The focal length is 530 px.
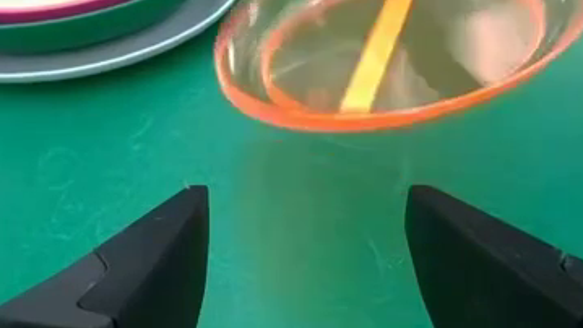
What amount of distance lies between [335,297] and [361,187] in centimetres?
6.1

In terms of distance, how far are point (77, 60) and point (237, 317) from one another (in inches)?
7.29

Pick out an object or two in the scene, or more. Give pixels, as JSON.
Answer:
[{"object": "amber dish", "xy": [403, 30]}]

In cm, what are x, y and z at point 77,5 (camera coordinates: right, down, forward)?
(-12.9, -9.5, 30.4)

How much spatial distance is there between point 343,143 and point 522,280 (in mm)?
204

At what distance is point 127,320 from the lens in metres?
0.061

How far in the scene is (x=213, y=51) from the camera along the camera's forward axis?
0.333 metres

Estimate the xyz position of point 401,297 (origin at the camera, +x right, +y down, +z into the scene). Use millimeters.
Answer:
(42, 51, 209)

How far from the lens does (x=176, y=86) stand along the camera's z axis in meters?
0.306

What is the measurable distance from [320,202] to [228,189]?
44 mm

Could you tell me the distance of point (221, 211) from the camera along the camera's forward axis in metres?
0.239

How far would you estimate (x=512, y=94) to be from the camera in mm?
303

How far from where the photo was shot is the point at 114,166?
0.849 ft

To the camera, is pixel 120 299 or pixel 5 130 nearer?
pixel 120 299

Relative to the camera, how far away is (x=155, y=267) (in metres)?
0.071

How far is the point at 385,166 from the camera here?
0.261m

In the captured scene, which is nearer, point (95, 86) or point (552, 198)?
point (552, 198)

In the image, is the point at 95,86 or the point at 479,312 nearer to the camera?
the point at 479,312
